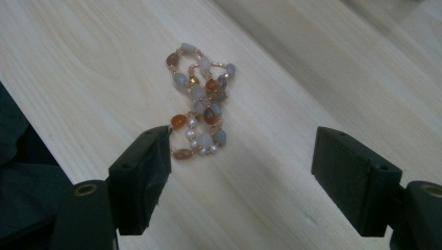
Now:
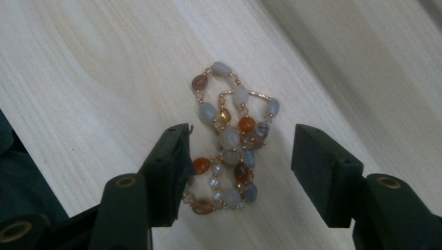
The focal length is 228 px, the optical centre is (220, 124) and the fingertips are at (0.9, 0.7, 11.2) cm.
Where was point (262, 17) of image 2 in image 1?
[216, 11]
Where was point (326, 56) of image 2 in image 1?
[268, 32]
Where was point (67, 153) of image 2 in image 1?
[68, 128]
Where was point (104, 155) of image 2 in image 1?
[100, 126]
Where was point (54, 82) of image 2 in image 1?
[58, 74]
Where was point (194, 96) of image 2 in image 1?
[169, 71]
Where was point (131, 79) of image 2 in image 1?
[119, 65]
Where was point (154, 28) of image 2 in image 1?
[135, 28]
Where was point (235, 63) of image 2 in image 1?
[198, 44]
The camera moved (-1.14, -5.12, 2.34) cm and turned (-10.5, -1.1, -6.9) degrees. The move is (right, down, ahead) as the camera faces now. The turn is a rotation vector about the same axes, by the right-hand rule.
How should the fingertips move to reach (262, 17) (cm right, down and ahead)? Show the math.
Same point in image 1: (216, 11)
Lens distortion: small
Without the rotation = (216, 11) rotated by (10.5, 1.1, 6.9) degrees = (238, -46)
Shift in y = -46 - 17 = -63 px
Pixels from centre = -46 - 124 = -170 px
Depth = (focal length * move down - pixels from centre * move ahead) / shift = (228 * (-5.12) - (-170) * 2.34) / (-63) = (-1167.36 - (-397.8)) / (-63) = -769.56 / (-63) = 12.2 cm
Right of the camera = (x - centre x) * depth / focal length = (262 - 220) * 12.2 / 228 = 2.2 cm
Down from the camera = (y - centre y) * depth / focal length = (17 - 124) * 12.2 / 228 = -5.7 cm
From the fingertips = (right, down, depth) - fingertips = (2.2, -5.7, 12.2) - (0.9, 0.7, 11.2) = (1.3, -6.4, 1.0) cm
Would the fingertips close on that exact spot? no
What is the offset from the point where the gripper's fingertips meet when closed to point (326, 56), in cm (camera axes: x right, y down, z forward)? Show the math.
Same point in image 1: (268, 32)
Lens distortion: small
Without the rotation = (268, 32) rotated by (10.5, 1.1, 6.9) degrees = (292, -14)
Shift in y = -14 - 56 = -70 px
Pixels from centre = -14 - 124 = -138 px
Depth = (focal length * move down - pixels from centre * move ahead) / shift = (228 * (-5.12) - (-138) * 2.34) / (-70) = (-1167.36 - (-322.92)) / (-70) = -844.44 / (-70) = 12.1 cm
Right of the camera = (x - centre x) * depth / focal length = (326 - 220) * 12.1 / 228 = 5.6 cm
Down from the camera = (y - centre y) * depth / focal length = (56 - 124) * 12.1 / 228 = -3.6 cm
From the fingertips = (right, down, depth) - fingertips = (5.6, -3.6, 12.1) - (0.9, 0.7, 11.2) = (4.7, -4.3, 0.9) cm
Would the fingertips close on that exact spot? no
